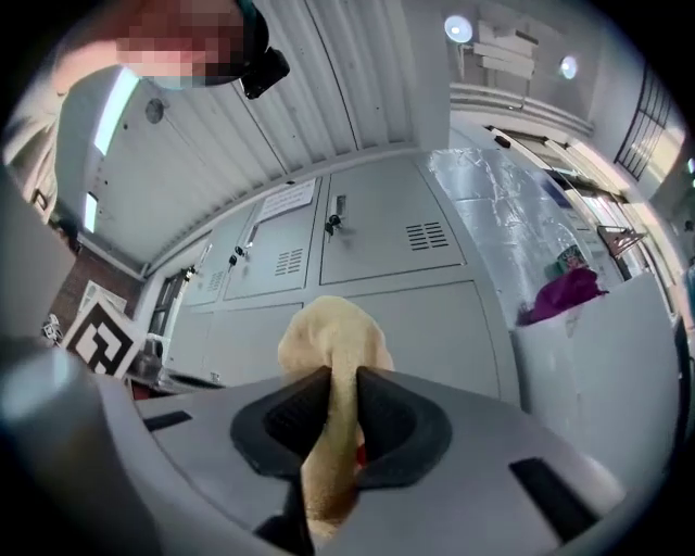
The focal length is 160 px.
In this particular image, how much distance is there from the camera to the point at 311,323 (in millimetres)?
113

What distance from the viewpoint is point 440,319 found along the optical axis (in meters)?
0.212

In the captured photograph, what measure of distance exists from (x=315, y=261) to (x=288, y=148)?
1454 millimetres

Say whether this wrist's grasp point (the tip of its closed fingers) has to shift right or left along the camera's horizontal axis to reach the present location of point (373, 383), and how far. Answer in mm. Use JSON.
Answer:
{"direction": "right", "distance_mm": 21}

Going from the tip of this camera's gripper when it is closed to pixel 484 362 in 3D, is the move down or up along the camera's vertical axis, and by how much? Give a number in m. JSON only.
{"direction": "down", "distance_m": 0.053}

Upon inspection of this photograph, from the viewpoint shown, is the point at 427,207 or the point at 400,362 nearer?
the point at 400,362

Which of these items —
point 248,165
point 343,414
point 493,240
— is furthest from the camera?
point 248,165

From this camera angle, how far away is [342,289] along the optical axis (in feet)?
0.920

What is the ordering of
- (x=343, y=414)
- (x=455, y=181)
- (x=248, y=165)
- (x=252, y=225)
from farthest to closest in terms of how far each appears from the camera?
(x=248, y=165) → (x=252, y=225) → (x=455, y=181) → (x=343, y=414)

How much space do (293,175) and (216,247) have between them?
116.3 cm

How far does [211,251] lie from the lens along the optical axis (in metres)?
0.518

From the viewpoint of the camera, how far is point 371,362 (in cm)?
10.5

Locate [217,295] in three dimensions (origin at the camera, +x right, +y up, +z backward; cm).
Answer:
(-35.8, -3.8, -38.2)

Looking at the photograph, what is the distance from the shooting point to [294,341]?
0.372 feet

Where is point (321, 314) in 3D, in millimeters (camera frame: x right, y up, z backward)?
(-18, -23, -113)

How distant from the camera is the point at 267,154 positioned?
3.831 feet

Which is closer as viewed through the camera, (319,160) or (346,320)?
(346,320)

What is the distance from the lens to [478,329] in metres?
0.189

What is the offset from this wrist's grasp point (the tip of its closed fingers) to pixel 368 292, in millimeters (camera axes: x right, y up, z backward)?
(41, 36, -157)

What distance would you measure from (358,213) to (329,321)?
1.024 feet

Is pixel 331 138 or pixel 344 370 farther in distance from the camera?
pixel 331 138

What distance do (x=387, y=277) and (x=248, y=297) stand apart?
1.001 ft

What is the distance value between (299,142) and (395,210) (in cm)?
138.3

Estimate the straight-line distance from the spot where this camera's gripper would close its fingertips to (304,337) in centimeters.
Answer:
2.8

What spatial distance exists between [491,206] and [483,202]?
0.93 inches

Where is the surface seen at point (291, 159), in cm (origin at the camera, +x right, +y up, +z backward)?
(-50.6, 110.8, -123.2)

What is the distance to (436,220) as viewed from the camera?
29.1cm
